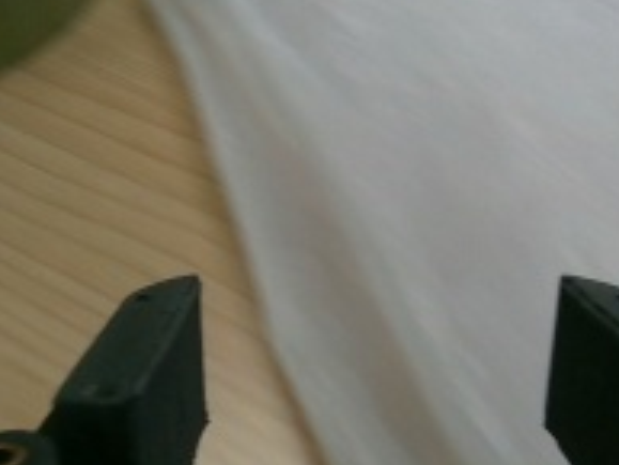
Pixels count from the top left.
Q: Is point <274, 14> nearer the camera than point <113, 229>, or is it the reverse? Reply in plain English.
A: Looking at point <274, 14> and point <113, 229>, the camera sits closer to point <113, 229>.
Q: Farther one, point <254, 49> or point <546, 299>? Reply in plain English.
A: Seen from the camera, of point <254, 49> and point <546, 299> the further one is point <254, 49>.
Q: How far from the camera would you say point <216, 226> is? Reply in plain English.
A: The distance from the camera to point <216, 226> is 18.8cm.
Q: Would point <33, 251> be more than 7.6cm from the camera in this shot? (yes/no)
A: yes
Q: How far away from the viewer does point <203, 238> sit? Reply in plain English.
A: In this image, the depth of point <203, 238> is roughly 18.5cm.
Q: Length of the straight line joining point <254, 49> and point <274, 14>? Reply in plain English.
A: Straight-line distance, point <254, 49> to point <274, 14>: 2.1cm.
